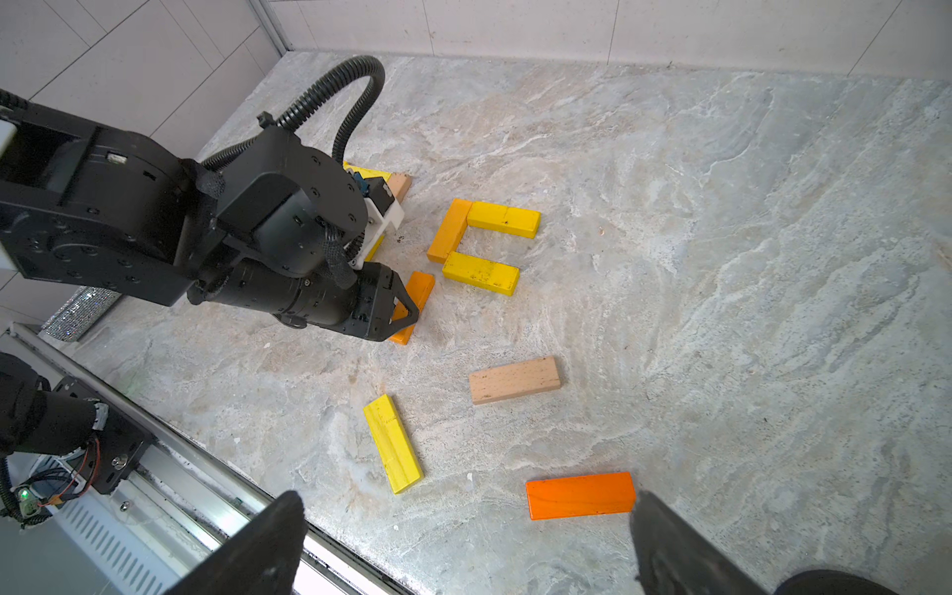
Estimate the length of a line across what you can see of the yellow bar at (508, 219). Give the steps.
Physical size ≈ 9.3 cm
Endpoints: (468, 213), (538, 225)
Apparent size = √((538 − 468)² + (225 − 213)²) = 71 px
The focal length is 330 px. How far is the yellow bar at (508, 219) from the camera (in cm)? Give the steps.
Distance = focal length × physical size ÷ apparent size = 330 × 9.3 ÷ 71 = 43.2 cm
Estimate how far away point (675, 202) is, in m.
0.401
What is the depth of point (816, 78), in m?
0.438
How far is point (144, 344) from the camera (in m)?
0.475
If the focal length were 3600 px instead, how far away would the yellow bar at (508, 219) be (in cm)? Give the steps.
Distance = focal length × physical size ÷ apparent size = 3600 × 9.3 ÷ 71 = 471.5 cm
